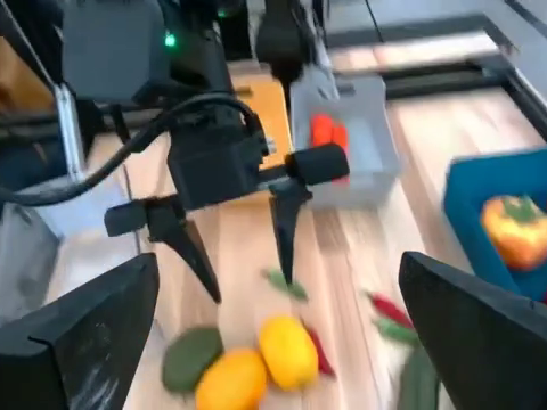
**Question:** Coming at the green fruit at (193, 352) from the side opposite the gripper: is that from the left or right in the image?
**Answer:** Left.

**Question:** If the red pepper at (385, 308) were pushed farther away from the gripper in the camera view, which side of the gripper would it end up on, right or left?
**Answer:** Right.

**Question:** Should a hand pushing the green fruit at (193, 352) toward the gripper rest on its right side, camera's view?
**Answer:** No.

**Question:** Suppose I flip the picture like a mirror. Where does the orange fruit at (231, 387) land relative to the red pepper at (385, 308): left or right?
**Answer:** Right.

